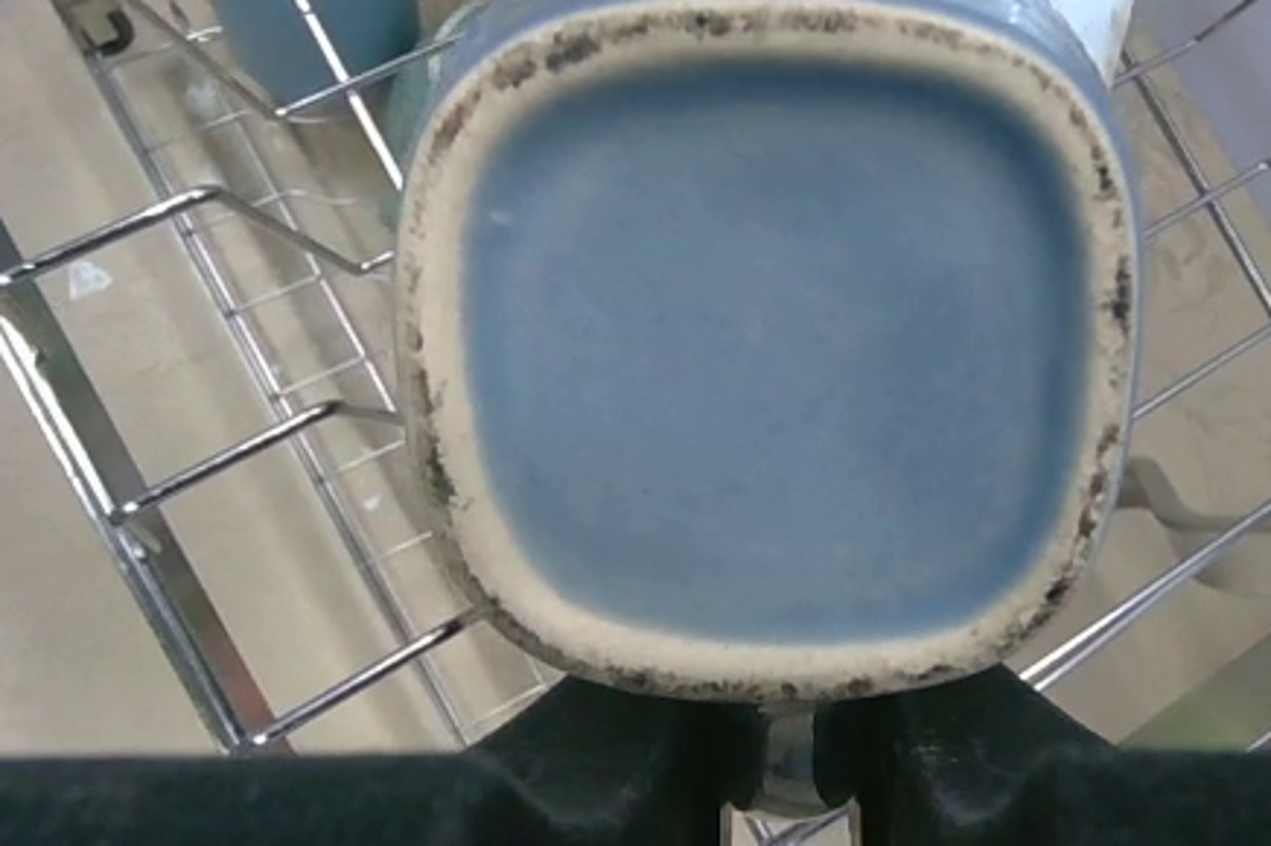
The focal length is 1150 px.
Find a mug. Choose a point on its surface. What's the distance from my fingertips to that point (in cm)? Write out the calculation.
Where the fingertips would meet: at (792, 539), depth ~ 15.0 cm
Mug: at (765, 284), depth ~ 7.8 cm
Forward = object depth - fingertip depth = 7.8 - 15.0 = -7.2 cm
Right of the fingertips ~ -0.1 cm
Down from the fingertips ~ -2.5 cm
Straight-line distance = sqrt(forward**2 + right**2 + down**2) = sqrt((-7.2)**2 + (-0.1)**2 + (-2.5)**2) = 7.6 cm
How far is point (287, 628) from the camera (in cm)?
48.3
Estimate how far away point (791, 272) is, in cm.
7.8
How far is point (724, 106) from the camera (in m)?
0.07
